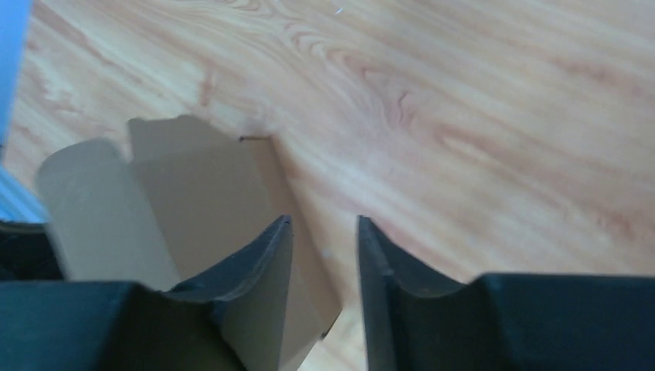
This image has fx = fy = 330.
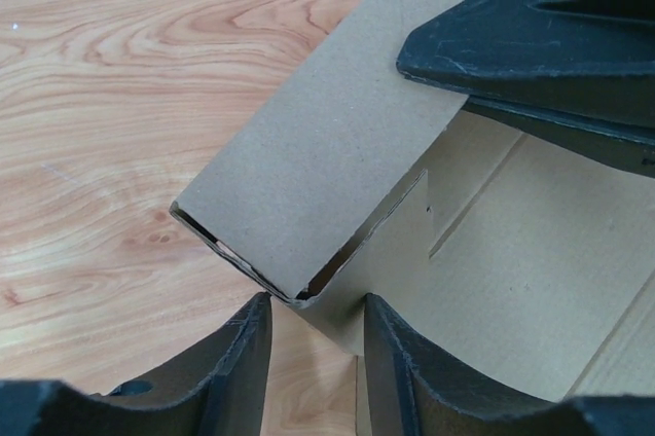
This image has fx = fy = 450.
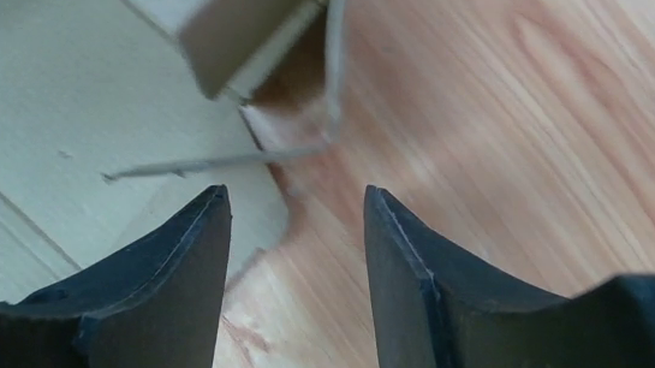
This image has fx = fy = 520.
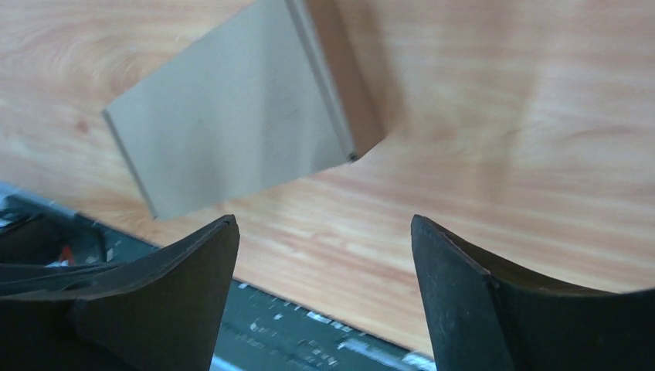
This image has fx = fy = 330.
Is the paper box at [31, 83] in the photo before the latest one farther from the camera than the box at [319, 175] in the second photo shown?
yes
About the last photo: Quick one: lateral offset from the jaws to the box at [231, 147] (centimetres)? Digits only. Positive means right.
-5.0
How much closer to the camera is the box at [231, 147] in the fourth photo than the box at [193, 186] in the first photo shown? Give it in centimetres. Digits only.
3.5
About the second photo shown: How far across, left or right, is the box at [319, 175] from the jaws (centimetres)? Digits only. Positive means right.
+0.1
